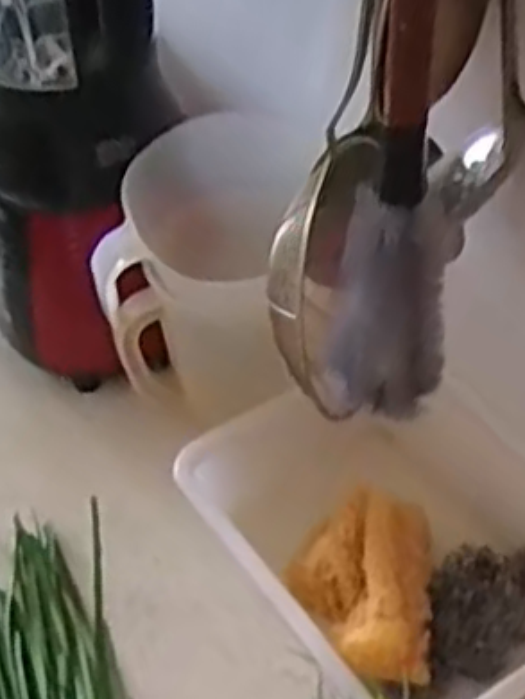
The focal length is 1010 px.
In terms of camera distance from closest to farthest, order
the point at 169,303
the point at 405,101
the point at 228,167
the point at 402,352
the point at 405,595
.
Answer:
the point at 405,101 → the point at 402,352 → the point at 405,595 → the point at 169,303 → the point at 228,167

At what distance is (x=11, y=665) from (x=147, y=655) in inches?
3.55

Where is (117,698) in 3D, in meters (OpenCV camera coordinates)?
(-0.093, 0.222, 0.648)

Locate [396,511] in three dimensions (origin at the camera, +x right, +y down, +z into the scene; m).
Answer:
(0.090, 0.109, 0.690)

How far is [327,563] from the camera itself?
0.668 metres

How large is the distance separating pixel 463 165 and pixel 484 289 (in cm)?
8.2

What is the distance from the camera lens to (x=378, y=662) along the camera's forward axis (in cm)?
60.8

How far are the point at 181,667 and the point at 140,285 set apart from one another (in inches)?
10.28

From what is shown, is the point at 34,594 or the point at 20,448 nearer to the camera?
the point at 34,594

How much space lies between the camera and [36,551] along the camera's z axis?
730 mm

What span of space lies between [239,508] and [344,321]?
10.60 inches

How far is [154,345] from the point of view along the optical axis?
77.9 cm

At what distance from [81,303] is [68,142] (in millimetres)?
132

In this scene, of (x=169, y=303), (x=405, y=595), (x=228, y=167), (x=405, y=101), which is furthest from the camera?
(x=228, y=167)

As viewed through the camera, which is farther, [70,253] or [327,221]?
[70,253]

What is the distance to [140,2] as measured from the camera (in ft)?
1.987

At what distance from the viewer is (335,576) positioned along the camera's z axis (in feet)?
2.181

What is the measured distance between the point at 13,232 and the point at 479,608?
425 millimetres

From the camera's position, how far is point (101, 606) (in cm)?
69.9

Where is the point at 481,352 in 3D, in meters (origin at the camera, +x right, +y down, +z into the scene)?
(0.134, 0.001, 0.632)

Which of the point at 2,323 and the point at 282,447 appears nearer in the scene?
the point at 282,447

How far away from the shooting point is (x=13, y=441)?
804 mm

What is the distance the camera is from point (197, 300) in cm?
69.5
